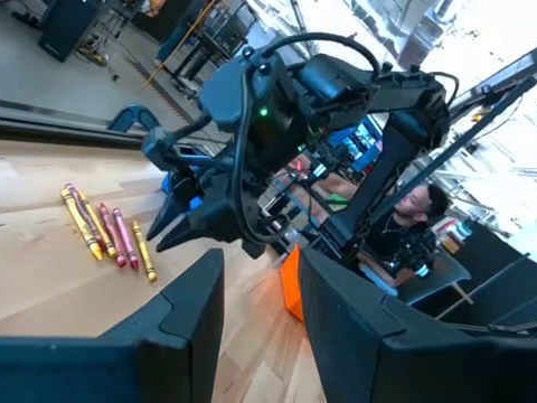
As seen from the camera, a string stretched from the yellow crayon at x=67, y=196 to the gripper would run in which direction, right or left?
=> Right.
After a horizontal flip of this photo, the red crayon at x=116, y=212 would be on which side of the gripper: left or right?
=> Right.
